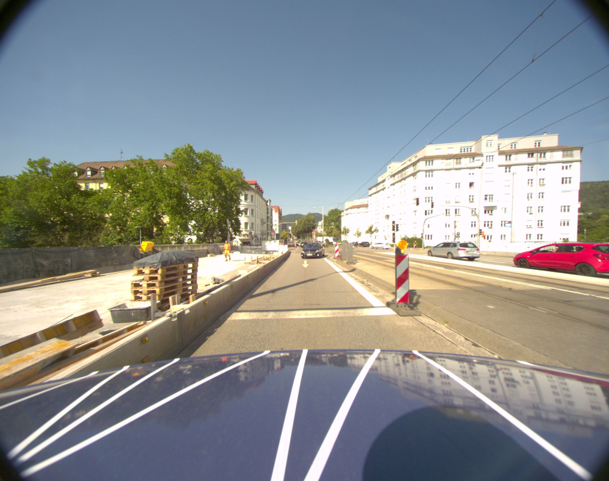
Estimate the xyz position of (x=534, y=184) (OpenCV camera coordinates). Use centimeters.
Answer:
(4681, -1193, 4367)

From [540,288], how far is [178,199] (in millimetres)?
35438

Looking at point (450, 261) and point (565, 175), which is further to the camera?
point (565, 175)

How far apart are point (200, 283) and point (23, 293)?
214 inches

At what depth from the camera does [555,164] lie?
42928mm

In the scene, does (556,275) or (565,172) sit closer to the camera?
(556,275)

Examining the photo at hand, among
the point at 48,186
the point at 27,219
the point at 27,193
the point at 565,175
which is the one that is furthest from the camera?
the point at 565,175

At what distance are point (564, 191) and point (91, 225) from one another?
87913mm

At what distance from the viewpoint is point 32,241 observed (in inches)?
1283

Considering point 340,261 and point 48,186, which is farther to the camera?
point 48,186

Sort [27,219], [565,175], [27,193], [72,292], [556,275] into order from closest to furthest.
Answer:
[72,292] < [556,275] < [27,219] < [27,193] < [565,175]

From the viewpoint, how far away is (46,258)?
9276mm

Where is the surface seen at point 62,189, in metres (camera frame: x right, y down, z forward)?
(-42.30, -9.34, 37.23)

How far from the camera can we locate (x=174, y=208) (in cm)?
2965

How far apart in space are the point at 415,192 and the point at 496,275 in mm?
46409

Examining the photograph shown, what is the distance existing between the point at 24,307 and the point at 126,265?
28.0 feet

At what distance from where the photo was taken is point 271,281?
9.27m

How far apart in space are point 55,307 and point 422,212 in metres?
54.3

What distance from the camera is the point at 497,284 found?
23.3ft

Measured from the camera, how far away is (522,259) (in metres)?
11.3

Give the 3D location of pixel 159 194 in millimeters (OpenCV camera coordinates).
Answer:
(-19936, -6545, 29184)

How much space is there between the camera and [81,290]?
25.8 ft

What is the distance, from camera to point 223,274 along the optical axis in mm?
11986
